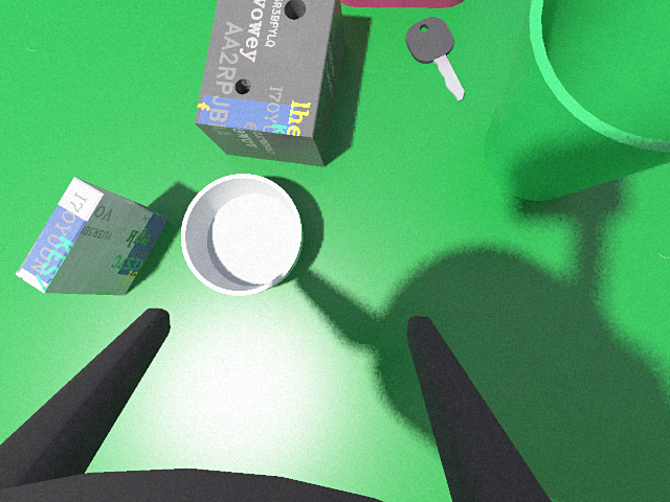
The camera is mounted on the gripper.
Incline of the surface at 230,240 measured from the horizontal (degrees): 0 deg
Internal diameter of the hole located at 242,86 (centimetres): 0.7 centimeters
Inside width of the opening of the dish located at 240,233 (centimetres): 5.1 centimeters
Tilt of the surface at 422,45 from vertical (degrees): 90 deg
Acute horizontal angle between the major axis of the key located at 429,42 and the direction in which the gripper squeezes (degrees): 64 deg
